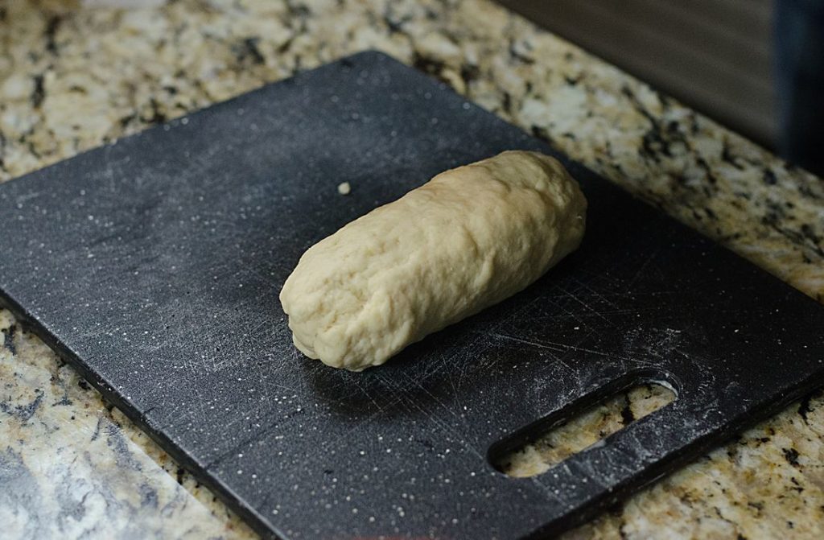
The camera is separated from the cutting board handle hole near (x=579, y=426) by 30.3 in.
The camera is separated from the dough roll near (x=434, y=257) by 30.4 in.
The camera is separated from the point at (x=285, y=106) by 38.5 in.
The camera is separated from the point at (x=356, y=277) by 30.2 in.
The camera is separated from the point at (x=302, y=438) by 29.2 in.
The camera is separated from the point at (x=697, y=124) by 39.6 in.
